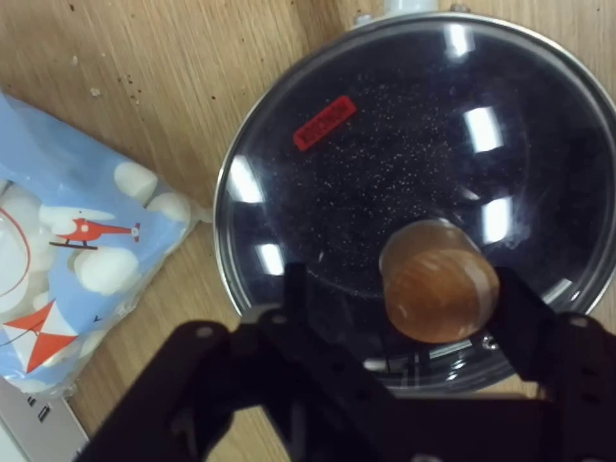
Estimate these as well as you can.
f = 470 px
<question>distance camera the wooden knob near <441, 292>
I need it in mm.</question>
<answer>The camera sees the wooden knob near <441, 292> at a depth of 140 mm.</answer>
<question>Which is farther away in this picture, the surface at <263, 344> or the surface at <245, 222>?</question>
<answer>When the surface at <263, 344> and the surface at <245, 222> are compared by camera distance, the farther is the surface at <245, 222>.</answer>
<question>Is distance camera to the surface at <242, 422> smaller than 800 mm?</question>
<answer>Yes</answer>
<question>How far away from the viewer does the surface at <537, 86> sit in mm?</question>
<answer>The surface at <537, 86> sits 165 mm from the camera.</answer>
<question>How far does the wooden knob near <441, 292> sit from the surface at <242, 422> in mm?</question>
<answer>The vector from the surface at <242, 422> to the wooden knob near <441, 292> has a length of 254 mm.</answer>
